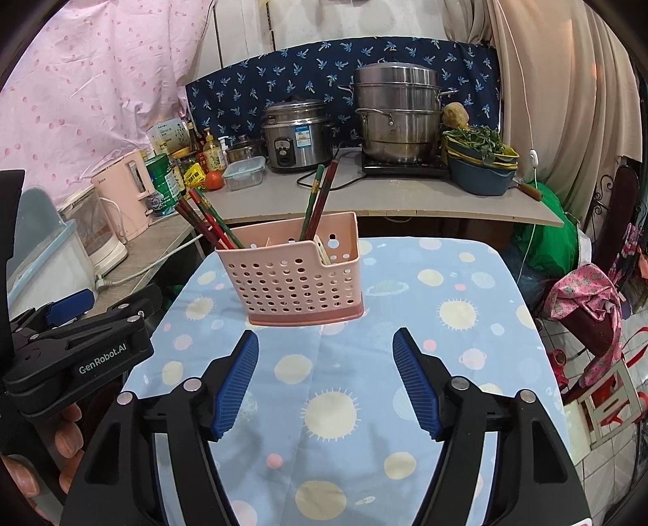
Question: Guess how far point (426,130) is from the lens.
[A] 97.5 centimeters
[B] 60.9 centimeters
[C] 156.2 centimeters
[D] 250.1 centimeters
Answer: [B]

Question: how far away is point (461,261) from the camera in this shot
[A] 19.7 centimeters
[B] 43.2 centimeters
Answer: [B]

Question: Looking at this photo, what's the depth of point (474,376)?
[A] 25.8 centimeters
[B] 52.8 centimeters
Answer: [A]

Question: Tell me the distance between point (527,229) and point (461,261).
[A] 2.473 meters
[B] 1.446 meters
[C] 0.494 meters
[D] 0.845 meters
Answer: [C]

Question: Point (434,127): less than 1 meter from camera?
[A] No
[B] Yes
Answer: [B]

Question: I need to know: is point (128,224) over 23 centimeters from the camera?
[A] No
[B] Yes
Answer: [B]

